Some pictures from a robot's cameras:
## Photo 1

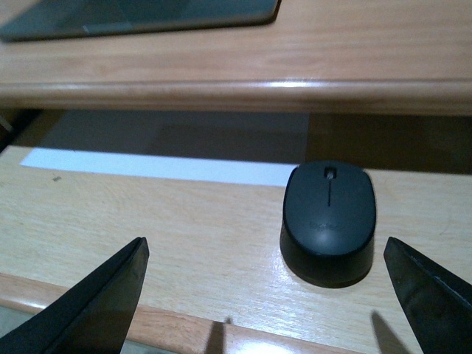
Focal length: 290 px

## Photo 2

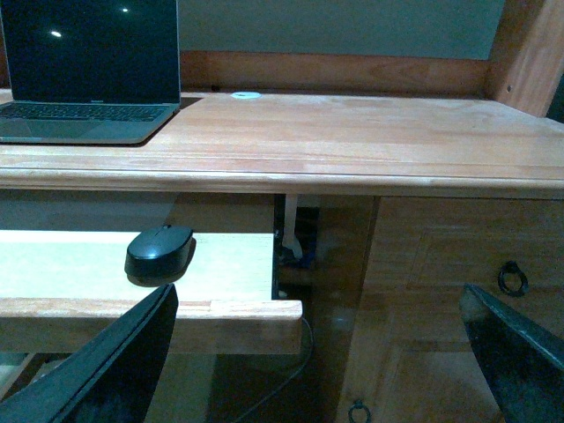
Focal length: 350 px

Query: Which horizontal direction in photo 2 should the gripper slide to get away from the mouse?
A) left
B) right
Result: B) right
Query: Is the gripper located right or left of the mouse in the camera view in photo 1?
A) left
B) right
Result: A) left
